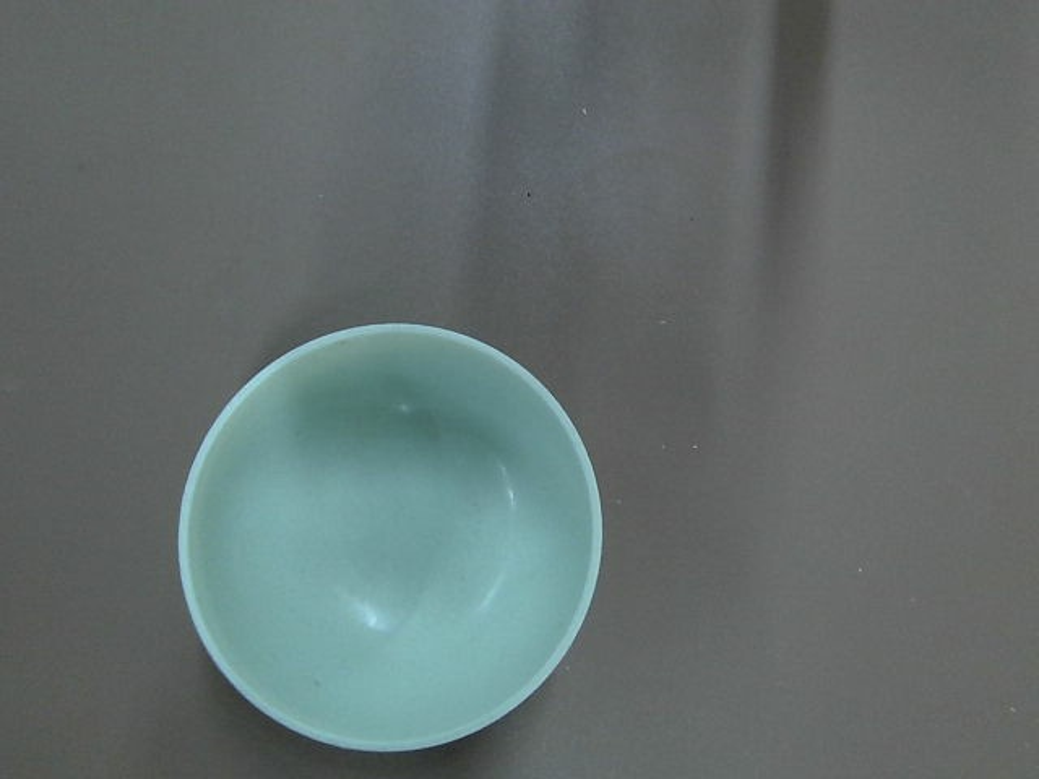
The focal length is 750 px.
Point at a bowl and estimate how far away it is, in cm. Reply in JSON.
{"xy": [392, 518], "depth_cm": 29.2}
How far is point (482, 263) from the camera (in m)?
0.312
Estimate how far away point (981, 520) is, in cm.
31.0
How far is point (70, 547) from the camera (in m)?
0.288
